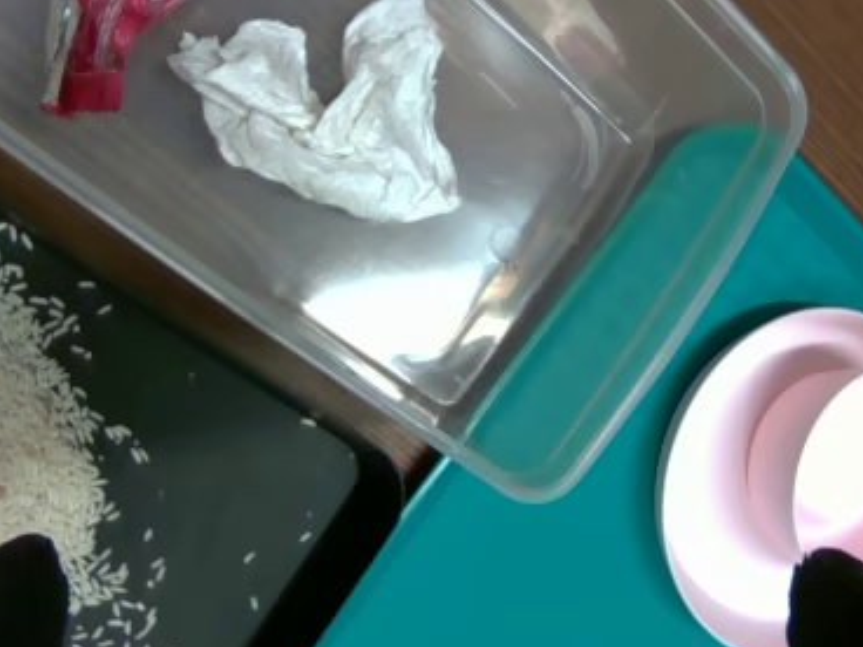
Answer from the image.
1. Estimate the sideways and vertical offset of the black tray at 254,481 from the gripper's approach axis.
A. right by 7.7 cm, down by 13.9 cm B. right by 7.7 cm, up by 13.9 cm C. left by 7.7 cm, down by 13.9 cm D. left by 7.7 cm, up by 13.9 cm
C
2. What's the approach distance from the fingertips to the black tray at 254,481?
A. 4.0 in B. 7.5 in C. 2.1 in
B
